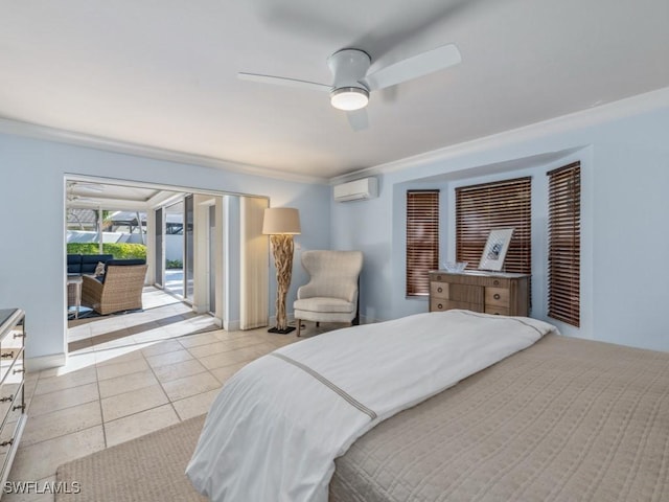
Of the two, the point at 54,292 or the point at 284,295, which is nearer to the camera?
the point at 54,292

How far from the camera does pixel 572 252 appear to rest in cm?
295

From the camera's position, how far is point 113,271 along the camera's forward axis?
5188 millimetres

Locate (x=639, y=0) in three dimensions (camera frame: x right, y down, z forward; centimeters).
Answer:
(136, -112, 142)

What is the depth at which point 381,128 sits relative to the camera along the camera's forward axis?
9.81ft

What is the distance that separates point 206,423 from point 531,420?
1.17 m

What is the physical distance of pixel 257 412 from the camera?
1.06m

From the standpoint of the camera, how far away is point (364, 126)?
227cm

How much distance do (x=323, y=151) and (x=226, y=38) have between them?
2.03 meters

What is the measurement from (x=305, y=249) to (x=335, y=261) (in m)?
0.76

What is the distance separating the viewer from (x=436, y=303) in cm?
377

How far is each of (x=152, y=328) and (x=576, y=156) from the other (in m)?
5.43

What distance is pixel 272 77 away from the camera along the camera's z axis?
67.2 inches

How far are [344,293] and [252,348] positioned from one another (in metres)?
1.36

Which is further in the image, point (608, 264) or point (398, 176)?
point (398, 176)

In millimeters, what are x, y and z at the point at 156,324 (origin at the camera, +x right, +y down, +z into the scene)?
(-2670, 1104, 4777)

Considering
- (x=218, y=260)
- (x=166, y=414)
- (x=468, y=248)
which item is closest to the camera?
(x=166, y=414)

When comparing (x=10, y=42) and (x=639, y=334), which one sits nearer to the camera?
(x=10, y=42)

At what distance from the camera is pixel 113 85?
2.20 m

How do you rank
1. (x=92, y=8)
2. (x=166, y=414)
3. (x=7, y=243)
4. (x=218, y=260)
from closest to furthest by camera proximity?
(x=92, y=8) → (x=166, y=414) → (x=7, y=243) → (x=218, y=260)

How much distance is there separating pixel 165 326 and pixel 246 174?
252 centimetres

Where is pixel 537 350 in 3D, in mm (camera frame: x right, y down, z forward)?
(972, 477, 1524)

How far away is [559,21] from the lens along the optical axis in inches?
61.7
